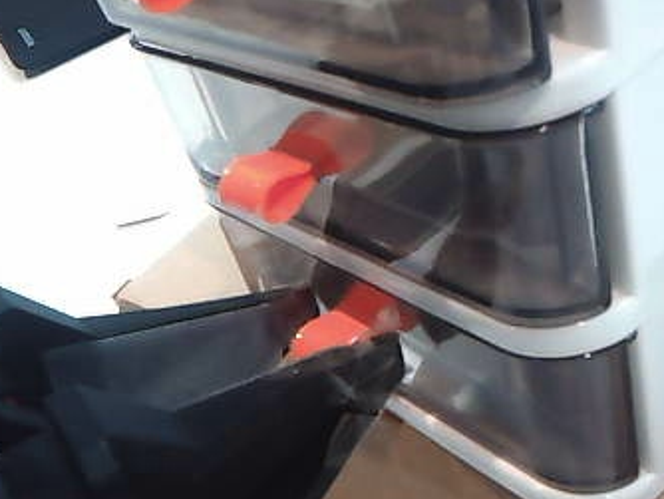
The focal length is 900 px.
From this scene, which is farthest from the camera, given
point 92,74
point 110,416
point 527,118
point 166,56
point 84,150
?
point 92,74

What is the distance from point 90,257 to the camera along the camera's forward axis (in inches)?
19.82

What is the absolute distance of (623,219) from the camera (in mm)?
159

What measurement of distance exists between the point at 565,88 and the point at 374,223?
0.195ft

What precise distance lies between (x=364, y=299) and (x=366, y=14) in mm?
81

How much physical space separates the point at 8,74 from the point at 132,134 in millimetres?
231

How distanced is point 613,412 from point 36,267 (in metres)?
0.396

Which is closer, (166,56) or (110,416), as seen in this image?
(110,416)

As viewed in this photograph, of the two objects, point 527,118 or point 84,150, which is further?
point 84,150

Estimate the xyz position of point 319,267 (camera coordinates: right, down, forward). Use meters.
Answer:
(-0.003, 0.004, 0.221)

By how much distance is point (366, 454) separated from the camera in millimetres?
259

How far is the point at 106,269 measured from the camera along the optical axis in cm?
49.0

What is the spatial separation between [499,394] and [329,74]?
80 millimetres

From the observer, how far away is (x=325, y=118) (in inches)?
6.97

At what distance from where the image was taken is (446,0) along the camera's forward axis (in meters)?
0.140

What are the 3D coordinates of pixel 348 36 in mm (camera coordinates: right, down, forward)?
(3, -37, 157)

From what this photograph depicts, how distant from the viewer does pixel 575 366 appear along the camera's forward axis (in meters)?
0.178

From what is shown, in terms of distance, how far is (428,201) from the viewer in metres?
0.174

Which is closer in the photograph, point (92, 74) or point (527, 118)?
point (527, 118)

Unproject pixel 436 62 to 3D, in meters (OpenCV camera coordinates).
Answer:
(0.017, -0.030, 0.148)

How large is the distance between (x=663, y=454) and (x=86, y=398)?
0.392 feet

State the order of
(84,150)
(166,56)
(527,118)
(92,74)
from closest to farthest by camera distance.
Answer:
(527,118), (166,56), (84,150), (92,74)

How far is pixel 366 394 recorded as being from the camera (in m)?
0.199
